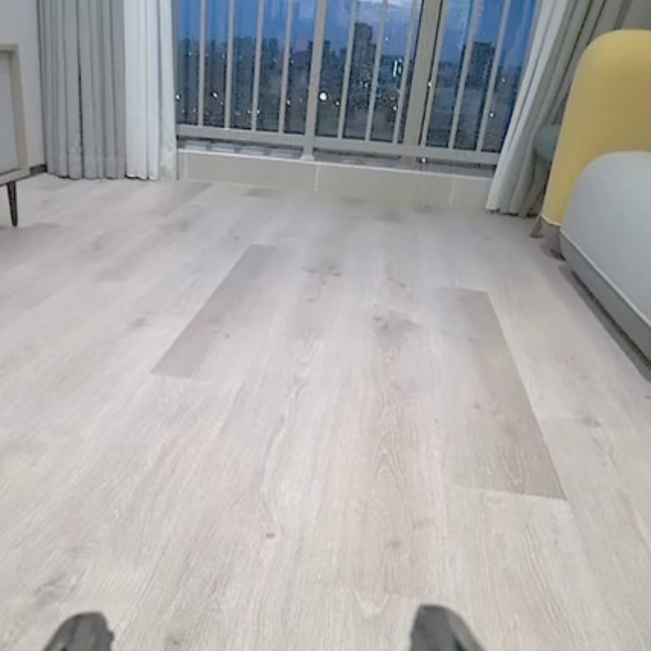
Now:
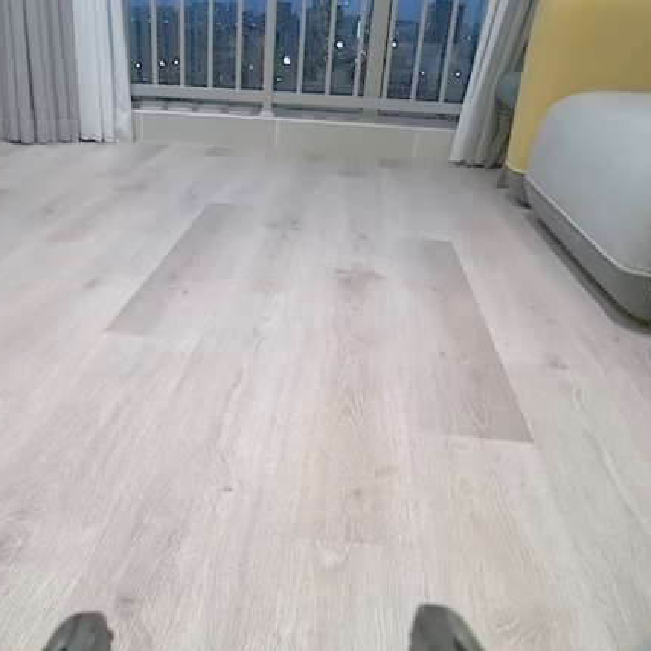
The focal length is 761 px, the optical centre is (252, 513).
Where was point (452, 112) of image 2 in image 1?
[489, 161]
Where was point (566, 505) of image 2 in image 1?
[598, 565]
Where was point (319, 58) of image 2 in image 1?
[360, 100]
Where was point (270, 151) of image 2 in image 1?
[309, 193]
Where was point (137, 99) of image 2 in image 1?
[182, 139]
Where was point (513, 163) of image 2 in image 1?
[548, 215]
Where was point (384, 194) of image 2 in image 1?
[420, 240]
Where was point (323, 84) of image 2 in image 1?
[364, 128]
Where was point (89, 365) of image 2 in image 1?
[135, 405]
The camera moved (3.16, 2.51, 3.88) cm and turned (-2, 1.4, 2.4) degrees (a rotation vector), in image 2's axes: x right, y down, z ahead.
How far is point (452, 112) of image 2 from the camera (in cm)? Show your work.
In image 1: (489, 161)
Lens distortion: small
With the camera's turn undone = (489, 161) rotated by (2, -1.4, -2.4) degrees = (457, 121)
Shift in y = 121 - 112 = 9 px, too small to triangulate
Depth ≈ 357.7 cm
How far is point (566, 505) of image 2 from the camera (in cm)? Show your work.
In image 1: (598, 565)
Lens distortion: small
With the camera's turn undone = (598, 565) rotated by (2, -1.4, -2.4) degrees = (577, 524)
Shift in y = 524 - 505 = 19 px
Pixels from centre = 524 - 513 = 11 px
Depth = (focal length * move down - pixels from centre * move ahead) / shift = (761 * 2.51 - 11 * 3.88) / 19 = (1910.11 - 42.68) / 19 = 1867.43 / 19 = 98.3 cm
